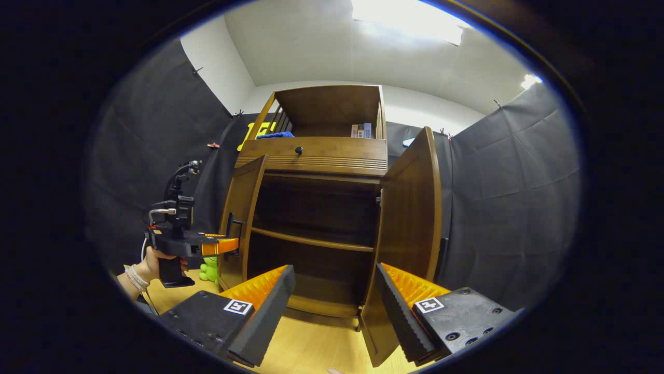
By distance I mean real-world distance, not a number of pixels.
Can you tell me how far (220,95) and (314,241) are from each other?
217.7cm

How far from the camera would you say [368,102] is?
31.94 inches

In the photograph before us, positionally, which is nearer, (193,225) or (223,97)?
(193,225)

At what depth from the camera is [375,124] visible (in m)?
0.981

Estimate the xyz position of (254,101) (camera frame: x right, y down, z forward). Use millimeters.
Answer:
(-1123, -1446, 1867)

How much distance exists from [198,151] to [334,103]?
1.099 metres

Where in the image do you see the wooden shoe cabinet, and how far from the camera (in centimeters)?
(316, 156), 55.8 centimeters

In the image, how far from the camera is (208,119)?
973 mm

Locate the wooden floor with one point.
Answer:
(311,348)

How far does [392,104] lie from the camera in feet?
5.442

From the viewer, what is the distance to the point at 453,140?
1.140 meters

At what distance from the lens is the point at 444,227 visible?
3.190ft

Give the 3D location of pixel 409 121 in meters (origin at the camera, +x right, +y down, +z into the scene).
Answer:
(0.829, -0.864, 1.545)

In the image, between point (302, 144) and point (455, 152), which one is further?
point (455, 152)

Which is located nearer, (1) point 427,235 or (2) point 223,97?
(1) point 427,235

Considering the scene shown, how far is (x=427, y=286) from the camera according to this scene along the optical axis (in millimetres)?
83

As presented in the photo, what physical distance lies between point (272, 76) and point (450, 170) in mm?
2700

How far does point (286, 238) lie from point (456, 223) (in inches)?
43.62

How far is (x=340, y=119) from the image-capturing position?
1004 mm
